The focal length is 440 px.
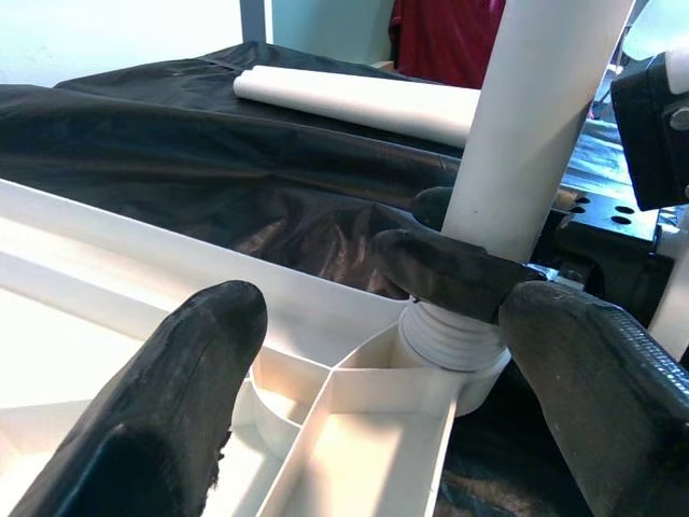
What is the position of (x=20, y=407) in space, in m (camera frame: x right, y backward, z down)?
(-0.124, -0.157, 0.054)

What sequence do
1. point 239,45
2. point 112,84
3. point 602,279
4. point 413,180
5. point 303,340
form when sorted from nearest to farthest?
1. point 602,279
2. point 303,340
3. point 413,180
4. point 112,84
5. point 239,45

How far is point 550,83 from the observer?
12.4 cm

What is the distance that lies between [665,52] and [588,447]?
109 mm

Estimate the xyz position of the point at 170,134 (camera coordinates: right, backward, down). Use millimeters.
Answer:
(-143, -333, -99)

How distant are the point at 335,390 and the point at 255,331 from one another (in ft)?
0.29

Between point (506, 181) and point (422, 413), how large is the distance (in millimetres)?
101

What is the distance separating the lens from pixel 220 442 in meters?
0.08

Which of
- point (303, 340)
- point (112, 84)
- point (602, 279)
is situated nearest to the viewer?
point (602, 279)

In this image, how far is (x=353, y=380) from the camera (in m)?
0.17

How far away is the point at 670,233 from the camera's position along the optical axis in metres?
0.14

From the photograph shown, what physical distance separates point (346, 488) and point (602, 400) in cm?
11.7

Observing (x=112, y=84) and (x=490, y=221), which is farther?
(x=112, y=84)

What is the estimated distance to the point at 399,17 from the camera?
1.08 meters

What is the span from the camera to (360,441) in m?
0.17

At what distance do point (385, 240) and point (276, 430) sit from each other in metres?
0.08

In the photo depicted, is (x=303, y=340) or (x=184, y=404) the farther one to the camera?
(x=303, y=340)

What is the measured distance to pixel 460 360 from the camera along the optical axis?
175 mm

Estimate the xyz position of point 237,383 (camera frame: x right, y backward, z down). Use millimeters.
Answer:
(-24, -87, 25)

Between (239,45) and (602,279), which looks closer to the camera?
(602,279)

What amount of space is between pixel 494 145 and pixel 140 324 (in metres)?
0.17

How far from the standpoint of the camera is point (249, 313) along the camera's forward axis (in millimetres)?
92

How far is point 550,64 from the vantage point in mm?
122
